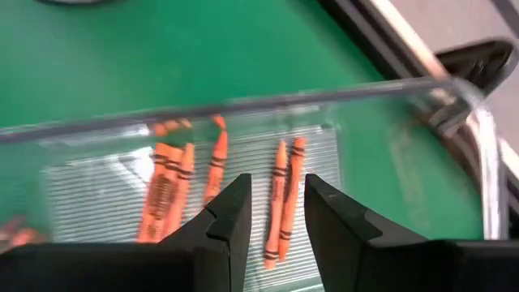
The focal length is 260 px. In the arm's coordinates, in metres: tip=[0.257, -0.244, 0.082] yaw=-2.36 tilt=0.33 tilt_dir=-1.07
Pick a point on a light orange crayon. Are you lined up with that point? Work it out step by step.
Light orange crayon: pixel (216, 165)
Going straight down, the gripper lands at: (261, 165)
Error right in the picture ~ -0.032 m
Error up in the picture ~ 0.001 m
Picture right, in the arm's axes = (cos(yaw), sin(yaw)) = (cos(-2.36), sin(-2.36)) = (-0.710, -0.704)
Picture up, in the arm's axes = (-sin(yaw), cos(yaw)) = (0.704, -0.710)
Move = error right * picture right + error up * picture up = -0.032 * (-0.710, -0.704) + 0.001 * (0.704, -0.710) = (0.023, 0.022) m
New position = tip + move = (0.257, -0.244) + (0.023, 0.022) = (0.280, -0.222) m
Length of the move = sqrt(0.023**2 + 0.022**2) = 0.032 m
Lined up (within 0.02 m)? 0.032 >= 0.02, so no
